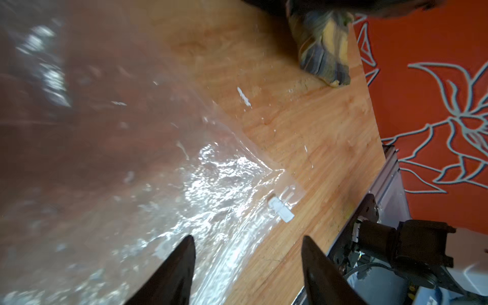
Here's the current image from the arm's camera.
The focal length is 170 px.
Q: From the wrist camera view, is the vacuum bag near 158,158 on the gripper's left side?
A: yep
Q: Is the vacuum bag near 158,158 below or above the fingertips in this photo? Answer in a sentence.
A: The vacuum bag near 158,158 appears above the fingertips in the photo.
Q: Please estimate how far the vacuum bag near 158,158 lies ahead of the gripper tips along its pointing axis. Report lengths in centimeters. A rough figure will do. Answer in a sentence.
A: Measured along the approach axis, the fingertips are short of the vacuum bag near 158,158 by 8 cm.
